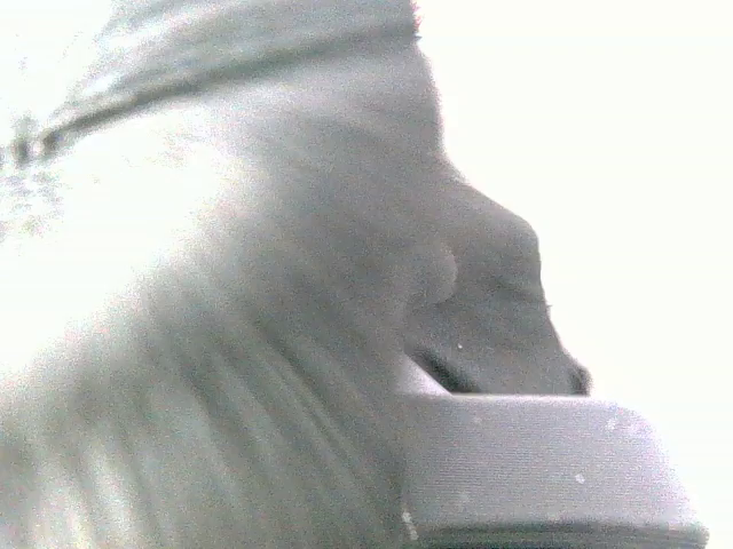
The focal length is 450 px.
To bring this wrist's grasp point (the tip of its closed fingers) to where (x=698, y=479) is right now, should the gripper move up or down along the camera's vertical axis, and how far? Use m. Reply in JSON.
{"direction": "down", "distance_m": 0.077}

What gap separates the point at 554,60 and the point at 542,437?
1.476 feet

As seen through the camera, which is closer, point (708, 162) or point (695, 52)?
point (708, 162)

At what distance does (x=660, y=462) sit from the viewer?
31mm

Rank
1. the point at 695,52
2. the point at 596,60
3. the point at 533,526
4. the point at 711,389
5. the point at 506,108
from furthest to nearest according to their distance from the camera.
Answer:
the point at 506,108 > the point at 596,60 > the point at 695,52 > the point at 711,389 > the point at 533,526

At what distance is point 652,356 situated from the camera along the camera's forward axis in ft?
0.792

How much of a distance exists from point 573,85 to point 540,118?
0.118 ft

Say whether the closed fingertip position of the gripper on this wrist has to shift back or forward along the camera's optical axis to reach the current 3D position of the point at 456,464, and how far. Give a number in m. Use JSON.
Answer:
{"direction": "back", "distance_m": 0.118}

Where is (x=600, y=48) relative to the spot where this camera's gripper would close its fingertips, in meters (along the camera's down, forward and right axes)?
(-0.205, 0.217, 0.195)

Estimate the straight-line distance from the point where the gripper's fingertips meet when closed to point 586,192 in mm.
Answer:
243

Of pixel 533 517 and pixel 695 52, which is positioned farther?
pixel 695 52

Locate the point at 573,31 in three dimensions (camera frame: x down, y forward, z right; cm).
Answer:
(-21.8, 39.7, 18.4)

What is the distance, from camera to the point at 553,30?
0.417 metres

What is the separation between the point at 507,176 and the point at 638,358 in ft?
0.622

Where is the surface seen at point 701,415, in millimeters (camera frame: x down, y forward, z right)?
(69, 215, 162)

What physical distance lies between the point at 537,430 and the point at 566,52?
44.9 cm

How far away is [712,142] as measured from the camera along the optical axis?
0.880 feet

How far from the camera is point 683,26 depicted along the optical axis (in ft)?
1.049

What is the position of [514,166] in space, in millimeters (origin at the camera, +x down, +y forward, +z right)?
(-92, 381, 125)

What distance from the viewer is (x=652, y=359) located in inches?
9.47

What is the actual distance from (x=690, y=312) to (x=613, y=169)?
11.8 centimetres

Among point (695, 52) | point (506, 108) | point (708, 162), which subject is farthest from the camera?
point (506, 108)

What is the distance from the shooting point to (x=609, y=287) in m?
0.275

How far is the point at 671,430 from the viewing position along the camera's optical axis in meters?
0.220

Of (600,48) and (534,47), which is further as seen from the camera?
(534,47)

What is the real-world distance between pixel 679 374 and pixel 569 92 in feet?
0.817

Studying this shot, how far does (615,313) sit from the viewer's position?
26.6 centimetres
